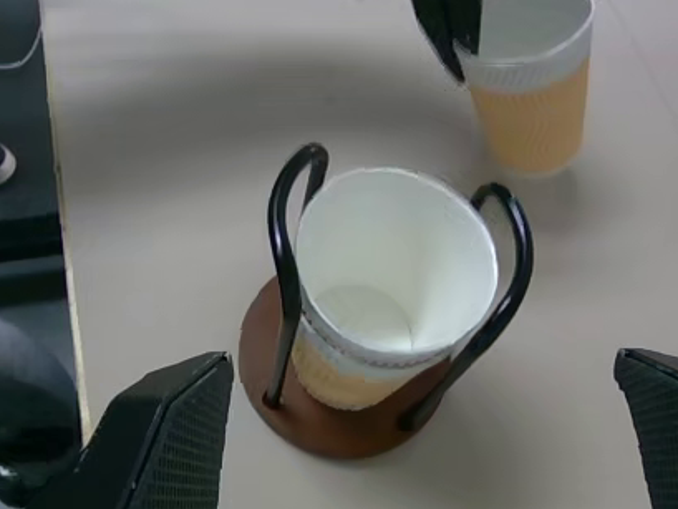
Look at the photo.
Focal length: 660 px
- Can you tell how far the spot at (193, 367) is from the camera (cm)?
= 9.5
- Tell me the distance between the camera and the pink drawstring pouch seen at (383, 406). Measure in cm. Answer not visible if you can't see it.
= not visible
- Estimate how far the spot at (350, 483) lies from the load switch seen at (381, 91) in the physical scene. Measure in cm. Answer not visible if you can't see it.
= not visible
